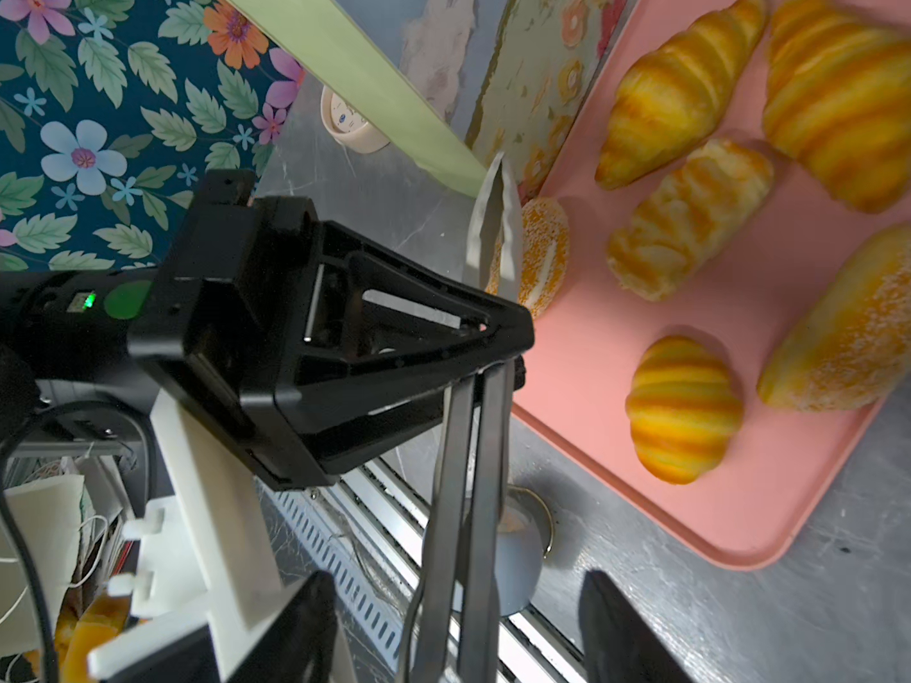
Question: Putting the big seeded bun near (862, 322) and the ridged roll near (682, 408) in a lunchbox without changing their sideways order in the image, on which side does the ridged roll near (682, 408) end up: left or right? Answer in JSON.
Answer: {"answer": "left"}

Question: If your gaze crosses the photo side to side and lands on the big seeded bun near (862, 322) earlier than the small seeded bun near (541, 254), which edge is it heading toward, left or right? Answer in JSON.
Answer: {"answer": "left"}

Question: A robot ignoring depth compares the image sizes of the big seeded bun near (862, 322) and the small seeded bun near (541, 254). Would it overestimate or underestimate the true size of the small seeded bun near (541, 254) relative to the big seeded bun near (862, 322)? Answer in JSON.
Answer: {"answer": "underestimate"}

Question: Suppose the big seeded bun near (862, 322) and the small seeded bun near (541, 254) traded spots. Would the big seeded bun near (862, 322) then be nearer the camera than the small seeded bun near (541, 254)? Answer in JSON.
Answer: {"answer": "no"}

